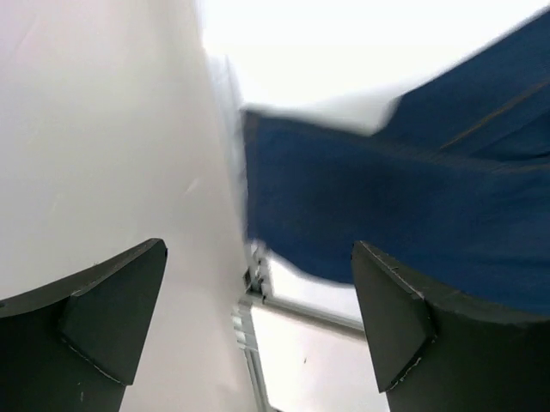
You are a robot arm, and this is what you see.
Input: How far away does pixel column 329, row 196 sit from the point where this was shot in millimeters?
Output: Around 307 mm.
Input: Tell me the distance from the viewpoint to the side wall at pixel column 104, row 129. Answer in millimeters.
Output: 263 mm or so.
Input: Estimate the camera's range to pixel column 180, row 133. Answer in millimeters.
Output: Roughly 333 mm.
Input: Of pixel column 155, row 267 and pixel column 186, row 287, which lies nearer to the camera?
Output: Pixel column 155, row 267 is the nearer one.
Input: How far does pixel column 189, row 153 lie from the point of view of this shot in millimeters?
Output: Approximately 349 mm.
Input: Determine whether pixel column 306, row 207 is located at a distance greater than 170 mm from the camera. (Y/N)
Output: Y
Input: Please report the distance between the lens and pixel column 82, row 373. Answer in millimeters.
Output: Close to 87 mm.
